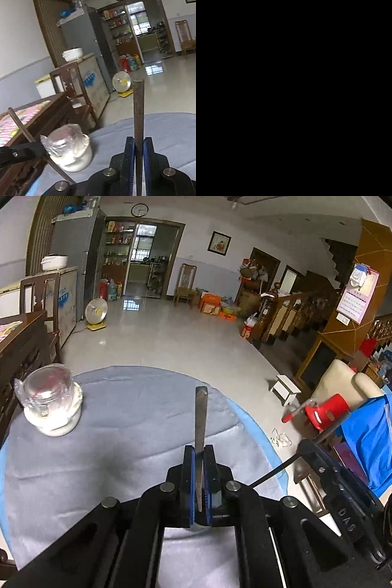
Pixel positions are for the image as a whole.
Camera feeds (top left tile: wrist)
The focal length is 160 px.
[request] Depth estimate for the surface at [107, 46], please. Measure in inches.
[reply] 131.1 in
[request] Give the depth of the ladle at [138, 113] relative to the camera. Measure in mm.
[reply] 98 mm
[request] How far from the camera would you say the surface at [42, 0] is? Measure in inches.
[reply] 97.8 in
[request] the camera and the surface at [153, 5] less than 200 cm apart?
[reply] no
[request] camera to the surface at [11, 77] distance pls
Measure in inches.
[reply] 69.7 in
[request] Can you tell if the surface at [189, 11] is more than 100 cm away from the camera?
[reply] yes
